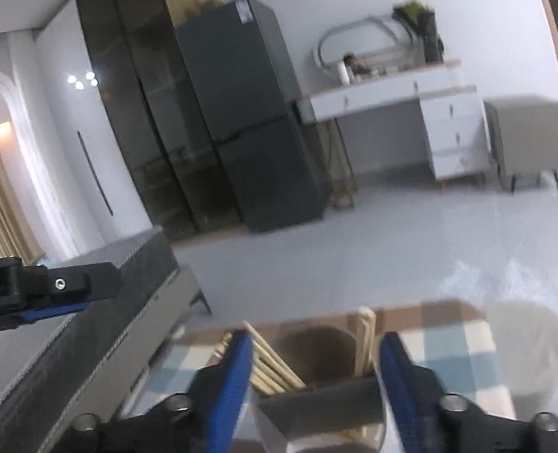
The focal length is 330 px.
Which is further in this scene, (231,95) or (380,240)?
(231,95)

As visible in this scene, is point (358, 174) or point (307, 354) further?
point (358, 174)

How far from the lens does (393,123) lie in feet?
6.82

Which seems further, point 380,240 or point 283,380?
point 380,240

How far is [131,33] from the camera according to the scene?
1.80 meters

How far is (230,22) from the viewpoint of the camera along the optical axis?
1.55 metres

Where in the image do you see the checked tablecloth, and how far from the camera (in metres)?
[448, 326], 0.424 metres

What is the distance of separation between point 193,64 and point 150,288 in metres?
1.28

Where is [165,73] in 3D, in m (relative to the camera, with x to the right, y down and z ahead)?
(-0.750, -0.991, 1.878)

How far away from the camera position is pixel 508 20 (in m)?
1.44

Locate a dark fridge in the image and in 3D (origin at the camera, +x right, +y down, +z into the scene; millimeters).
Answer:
[250,124], at (-166, -573, 1780)

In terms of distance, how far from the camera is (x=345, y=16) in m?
1.79

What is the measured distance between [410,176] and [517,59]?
46.06 inches

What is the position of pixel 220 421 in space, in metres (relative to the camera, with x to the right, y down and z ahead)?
(-0.017, 0.052, 0.077)

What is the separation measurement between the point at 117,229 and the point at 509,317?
2753 mm

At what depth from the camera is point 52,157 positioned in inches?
90.80

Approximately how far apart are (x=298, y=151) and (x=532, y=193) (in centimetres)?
130.7

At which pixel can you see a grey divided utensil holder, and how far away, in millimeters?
(325, 442), 237 millimeters

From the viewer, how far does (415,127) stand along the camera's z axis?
204.5 cm

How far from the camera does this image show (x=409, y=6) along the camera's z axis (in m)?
1.51
